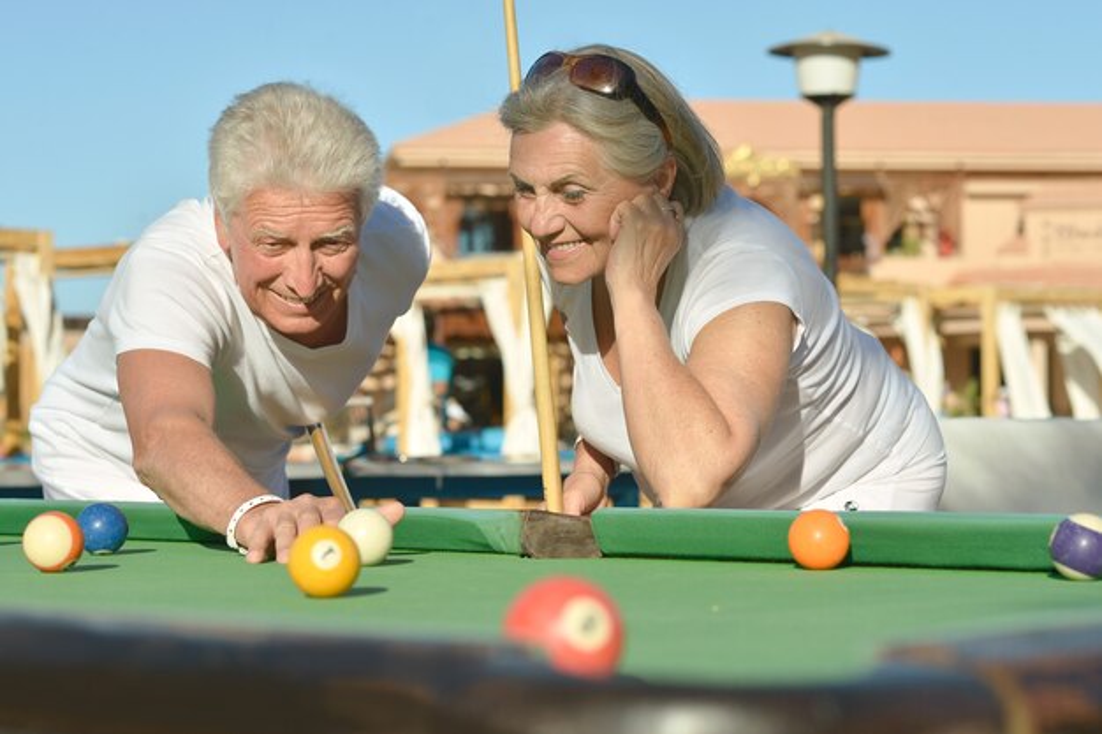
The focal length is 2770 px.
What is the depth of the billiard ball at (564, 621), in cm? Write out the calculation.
Endpoints: (503, 627), (624, 627)
Actual span ≈ 9.6 cm
Span in pixels = 624 - 503 = 121 px
Distance from the camera = focal length × actual span / span in pixels = 2770 × 9.6 / 121 = 219.8 cm
